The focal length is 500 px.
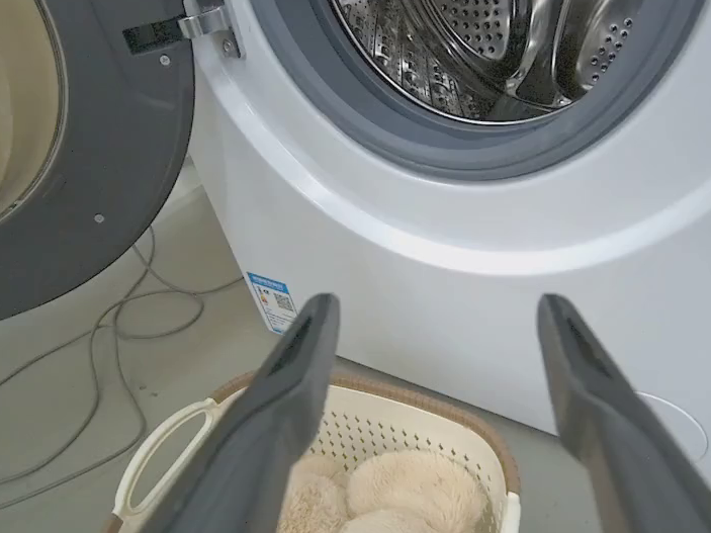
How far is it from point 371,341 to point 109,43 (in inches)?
14.77

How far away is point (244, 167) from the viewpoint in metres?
0.531

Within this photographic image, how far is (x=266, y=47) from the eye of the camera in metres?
0.447

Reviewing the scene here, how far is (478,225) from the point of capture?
1.368 feet

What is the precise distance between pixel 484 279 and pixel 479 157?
10.8 centimetres

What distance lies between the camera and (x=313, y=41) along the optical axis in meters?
0.439

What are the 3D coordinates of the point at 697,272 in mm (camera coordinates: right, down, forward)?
(231, 3, 309)

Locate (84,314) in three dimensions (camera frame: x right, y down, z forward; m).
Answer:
(-0.467, 0.083, 0.937)

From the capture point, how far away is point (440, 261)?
44.9 cm

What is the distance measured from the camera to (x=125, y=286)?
3.237 feet

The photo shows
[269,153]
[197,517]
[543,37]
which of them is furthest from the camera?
[543,37]

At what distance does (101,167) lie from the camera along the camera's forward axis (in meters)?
0.461

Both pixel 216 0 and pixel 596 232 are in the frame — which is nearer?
pixel 596 232

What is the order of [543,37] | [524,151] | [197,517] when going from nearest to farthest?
[197,517] → [524,151] → [543,37]

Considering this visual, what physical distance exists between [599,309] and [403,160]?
0.205 metres

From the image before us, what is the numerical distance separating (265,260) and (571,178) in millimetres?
383

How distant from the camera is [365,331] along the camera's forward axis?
0.584m

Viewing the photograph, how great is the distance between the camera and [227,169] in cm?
55.2

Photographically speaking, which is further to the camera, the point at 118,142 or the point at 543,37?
the point at 543,37

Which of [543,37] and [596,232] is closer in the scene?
[596,232]

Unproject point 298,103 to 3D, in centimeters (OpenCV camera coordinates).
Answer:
(-4.9, -14.6, 46.2)

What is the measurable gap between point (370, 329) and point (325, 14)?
0.322m

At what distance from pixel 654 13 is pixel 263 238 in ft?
1.444
